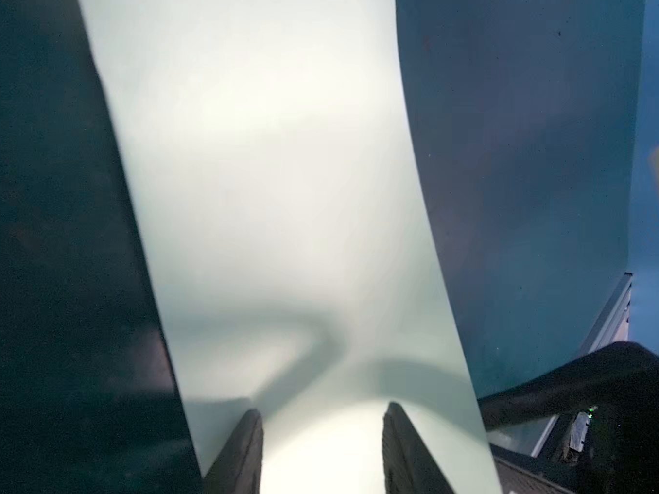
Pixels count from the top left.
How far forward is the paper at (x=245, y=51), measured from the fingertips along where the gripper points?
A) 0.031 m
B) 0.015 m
A
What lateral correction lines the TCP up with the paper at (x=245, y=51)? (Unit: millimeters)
Left 19 mm
